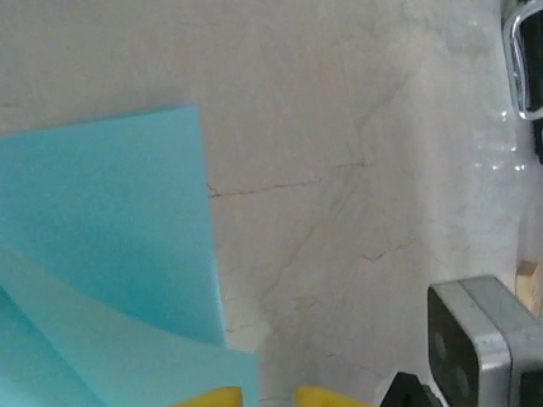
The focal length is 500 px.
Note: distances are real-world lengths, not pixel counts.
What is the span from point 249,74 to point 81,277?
0.09m

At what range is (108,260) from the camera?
0.452ft

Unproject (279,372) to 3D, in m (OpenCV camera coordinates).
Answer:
(0.003, 0.071, 0.206)

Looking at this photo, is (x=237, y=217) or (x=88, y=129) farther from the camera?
(x=237, y=217)

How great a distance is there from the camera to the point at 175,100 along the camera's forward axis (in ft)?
0.49

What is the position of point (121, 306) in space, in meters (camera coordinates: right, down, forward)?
(-0.044, 0.030, 0.142)

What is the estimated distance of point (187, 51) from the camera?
152 millimetres

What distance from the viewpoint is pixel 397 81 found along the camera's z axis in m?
0.26

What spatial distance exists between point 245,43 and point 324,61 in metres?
0.05

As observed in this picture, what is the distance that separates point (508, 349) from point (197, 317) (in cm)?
9.5

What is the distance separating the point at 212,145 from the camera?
0.16m

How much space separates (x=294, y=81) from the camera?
0.638 ft

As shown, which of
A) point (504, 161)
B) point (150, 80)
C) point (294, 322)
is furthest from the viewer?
point (504, 161)

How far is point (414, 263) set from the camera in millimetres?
300

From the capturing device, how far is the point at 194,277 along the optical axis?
164 millimetres

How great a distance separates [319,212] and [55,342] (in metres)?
0.12

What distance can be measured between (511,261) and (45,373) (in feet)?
1.50

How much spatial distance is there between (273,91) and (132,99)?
61 mm

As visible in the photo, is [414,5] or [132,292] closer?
[132,292]

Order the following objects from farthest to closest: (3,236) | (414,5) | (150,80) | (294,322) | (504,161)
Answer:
(504,161) → (414,5) → (294,322) → (150,80) → (3,236)

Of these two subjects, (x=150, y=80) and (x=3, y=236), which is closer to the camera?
(x=3, y=236)

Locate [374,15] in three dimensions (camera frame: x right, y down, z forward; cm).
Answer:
(4.8, -8.7, 23.6)

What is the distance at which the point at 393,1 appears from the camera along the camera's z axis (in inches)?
9.78
